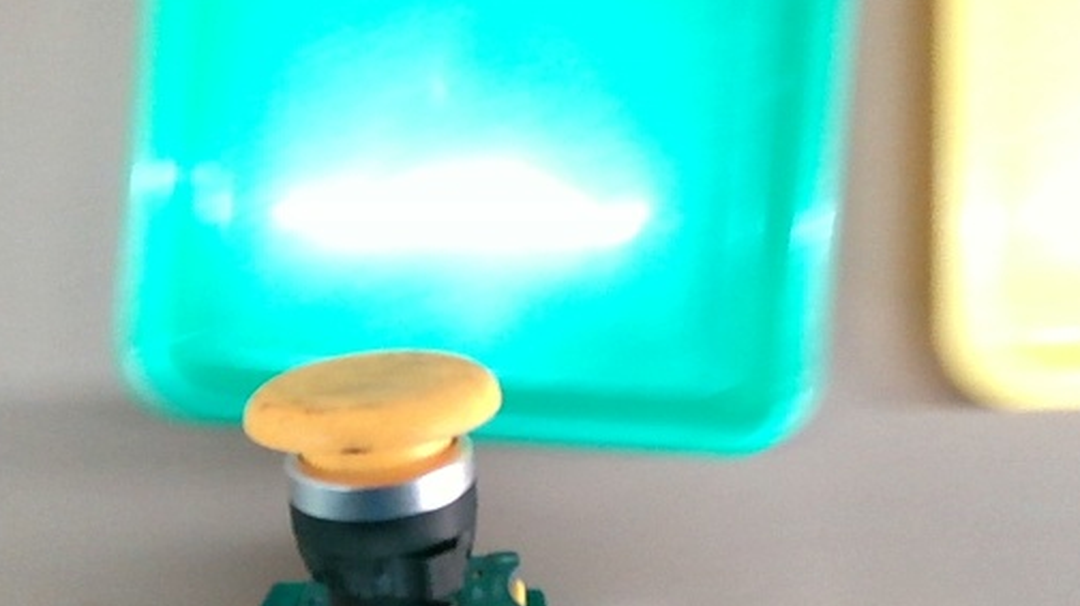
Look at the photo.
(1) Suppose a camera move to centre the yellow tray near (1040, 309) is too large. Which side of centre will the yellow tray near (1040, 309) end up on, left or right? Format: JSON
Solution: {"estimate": "left"}
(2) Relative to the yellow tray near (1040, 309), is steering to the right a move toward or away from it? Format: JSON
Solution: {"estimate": "toward"}
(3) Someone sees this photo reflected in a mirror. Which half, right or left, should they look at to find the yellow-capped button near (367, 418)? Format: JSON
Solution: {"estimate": "right"}
